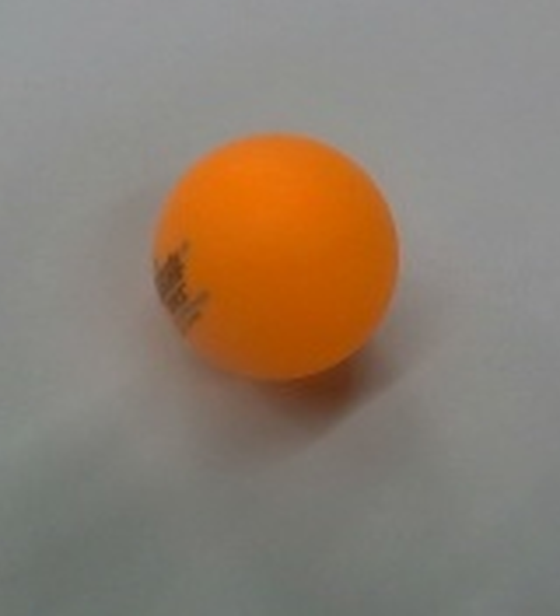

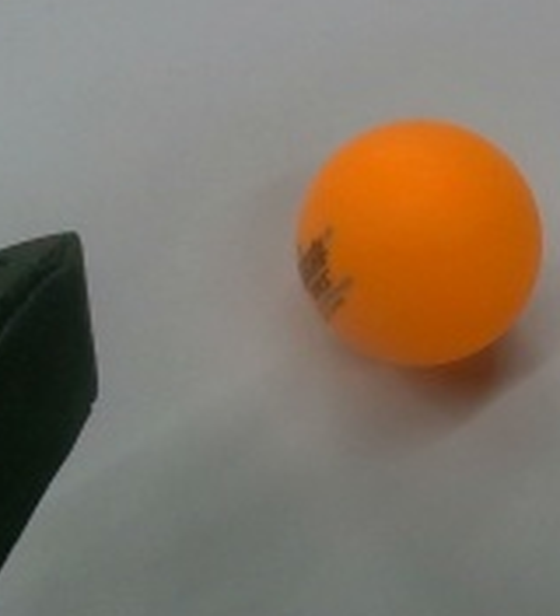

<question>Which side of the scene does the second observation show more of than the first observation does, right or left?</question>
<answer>Left</answer>
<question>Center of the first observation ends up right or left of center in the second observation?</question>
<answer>Right</answer>
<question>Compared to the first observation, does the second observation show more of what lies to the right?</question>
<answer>No</answer>
